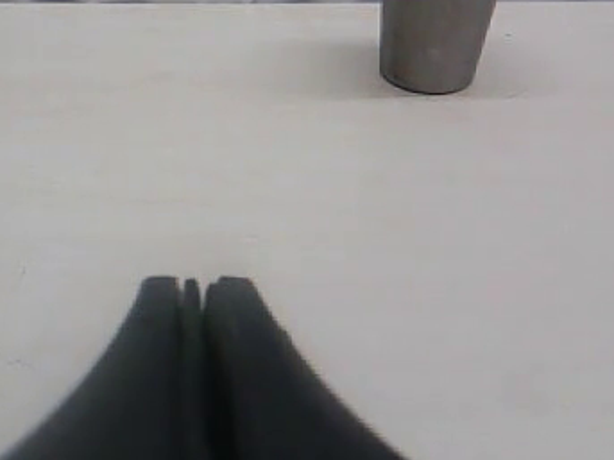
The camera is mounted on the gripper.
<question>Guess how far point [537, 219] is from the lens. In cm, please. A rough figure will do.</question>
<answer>47 centimetres</answer>
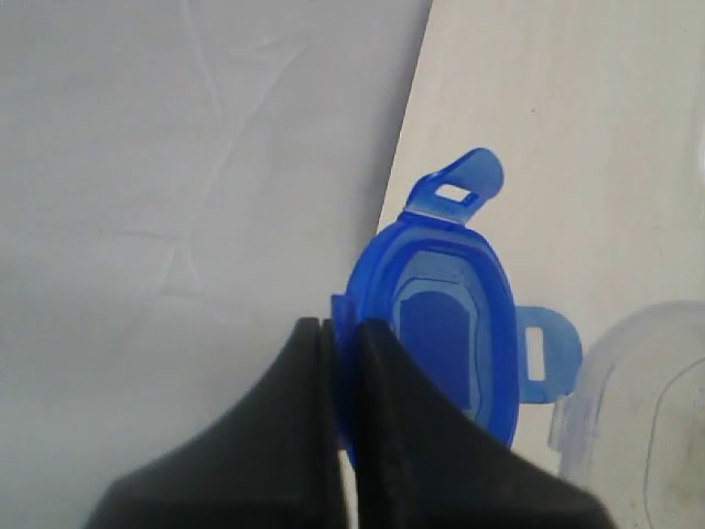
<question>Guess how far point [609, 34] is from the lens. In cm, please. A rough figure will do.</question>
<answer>39 centimetres</answer>
